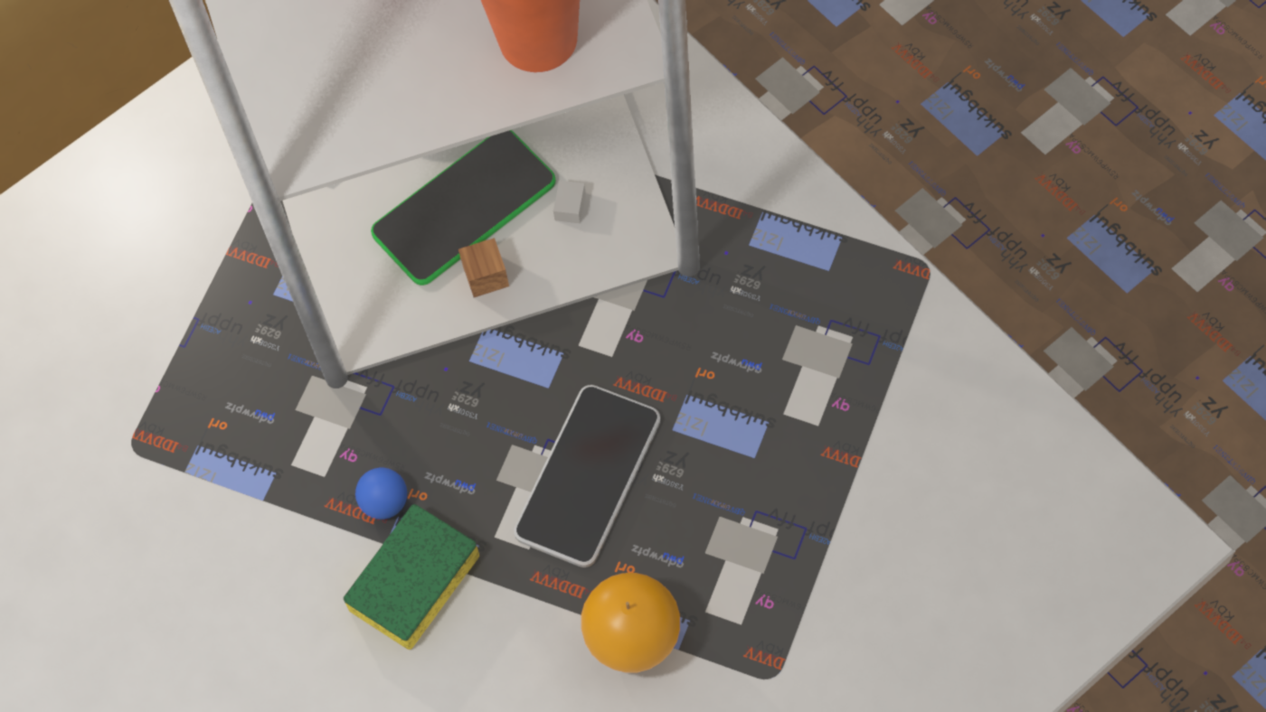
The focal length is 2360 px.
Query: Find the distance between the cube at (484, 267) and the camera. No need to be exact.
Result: About 1.9 m from the camera.
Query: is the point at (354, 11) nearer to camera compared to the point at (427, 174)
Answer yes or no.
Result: Yes
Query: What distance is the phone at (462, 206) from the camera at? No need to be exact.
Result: Maybe 1.9 m.
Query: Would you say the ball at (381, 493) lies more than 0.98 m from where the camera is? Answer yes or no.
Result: Yes
